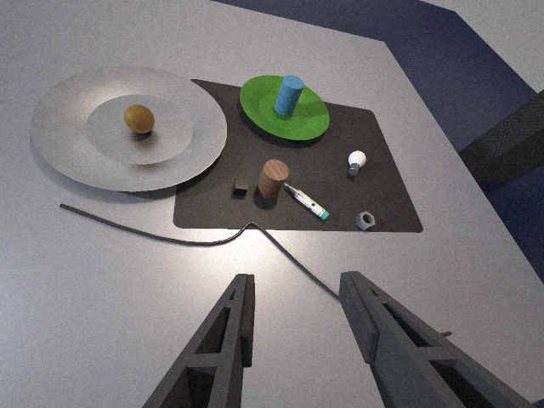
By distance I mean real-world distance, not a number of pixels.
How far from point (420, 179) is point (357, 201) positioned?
17.8 centimetres

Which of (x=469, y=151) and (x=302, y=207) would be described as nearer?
(x=302, y=207)

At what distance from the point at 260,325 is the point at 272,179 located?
0.183 meters

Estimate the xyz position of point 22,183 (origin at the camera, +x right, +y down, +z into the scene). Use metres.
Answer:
(-0.303, -0.025, 0.294)

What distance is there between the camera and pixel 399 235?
0.409m

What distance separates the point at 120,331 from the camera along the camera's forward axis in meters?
0.248

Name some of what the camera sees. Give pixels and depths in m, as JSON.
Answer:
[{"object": "nut", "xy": [367, 218], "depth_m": 0.401}, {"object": "cylinder", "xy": [272, 178], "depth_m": 0.333}, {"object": "ball", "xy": [138, 118], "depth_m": 0.340}, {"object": "cube", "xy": [240, 187], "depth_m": 0.351}, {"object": "marker", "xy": [308, 202], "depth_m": 0.377}, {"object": "plate", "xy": [118, 152], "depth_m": 0.344}]

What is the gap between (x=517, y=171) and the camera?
74.74 inches

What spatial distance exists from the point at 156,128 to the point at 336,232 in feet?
1.069

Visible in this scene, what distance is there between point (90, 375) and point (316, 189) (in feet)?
1.179

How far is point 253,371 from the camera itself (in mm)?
261

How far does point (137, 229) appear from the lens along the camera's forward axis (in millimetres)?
298

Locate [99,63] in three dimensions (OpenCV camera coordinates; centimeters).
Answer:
(-30.2, -24.7, 42.5)

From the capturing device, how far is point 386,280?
1.178ft

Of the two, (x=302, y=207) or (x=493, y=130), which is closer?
(x=302, y=207)

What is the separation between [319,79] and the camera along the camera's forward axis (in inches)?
23.09

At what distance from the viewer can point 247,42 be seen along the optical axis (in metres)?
0.586

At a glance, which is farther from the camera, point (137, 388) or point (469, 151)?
point (469, 151)
